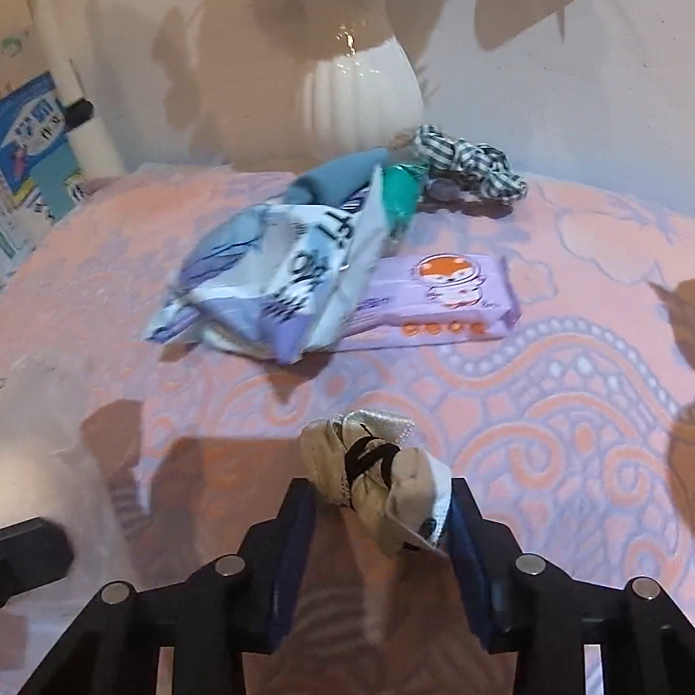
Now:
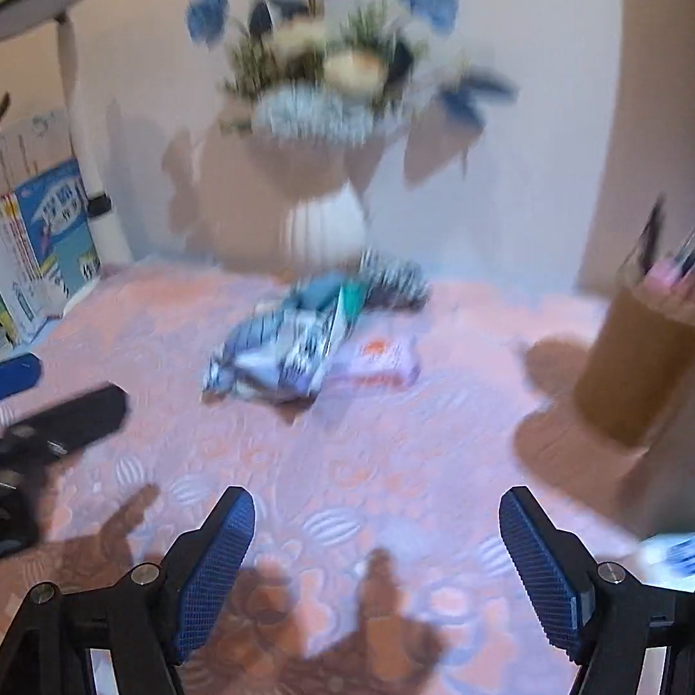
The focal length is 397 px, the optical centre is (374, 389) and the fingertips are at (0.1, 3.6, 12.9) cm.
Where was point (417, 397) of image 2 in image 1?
[510, 362]
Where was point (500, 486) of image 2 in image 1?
[644, 550]
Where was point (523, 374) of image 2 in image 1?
[673, 332]
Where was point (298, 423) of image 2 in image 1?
[299, 401]
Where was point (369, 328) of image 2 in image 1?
[428, 235]
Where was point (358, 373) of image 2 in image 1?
[410, 312]
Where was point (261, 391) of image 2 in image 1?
[237, 343]
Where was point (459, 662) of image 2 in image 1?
out of view
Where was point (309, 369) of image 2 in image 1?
[311, 306]
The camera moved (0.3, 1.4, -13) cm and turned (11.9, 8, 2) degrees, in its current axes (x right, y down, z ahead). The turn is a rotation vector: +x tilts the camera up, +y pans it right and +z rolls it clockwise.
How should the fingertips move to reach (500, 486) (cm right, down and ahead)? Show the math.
In image 1: (644, 550)
Lens distortion: too large to triangulate
Estimated depth ~ 23.4 cm
Right of the camera ~ 7.9 cm
Down from the camera ~ 6.1 cm
Offset = (right, down, depth) - fingertips = (7.9, 6.1, 23.4) - (0.1, 3.6, 12.9) = (7.8, 2.5, 10.5) cm
Between the fingers? no
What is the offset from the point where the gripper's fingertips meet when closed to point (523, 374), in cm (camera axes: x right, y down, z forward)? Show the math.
In image 1: (673, 332)
Lens distortion: too large to triangulate
Estimated depth ~ 30.7 cm
Right of the camera ~ 12.1 cm
Down from the camera ~ -1.2 cm
Offset = (right, down, depth) - fingertips = (12.1, -1.2, 30.7) - (0.1, 3.6, 12.9) = (12.0, -4.8, 17.8) cm
Between the fingers? no
